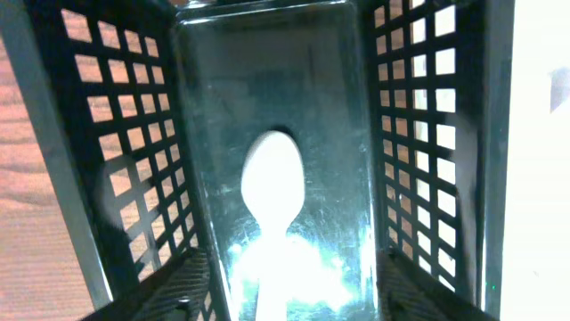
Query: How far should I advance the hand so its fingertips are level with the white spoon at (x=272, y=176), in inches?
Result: 2.3 inches
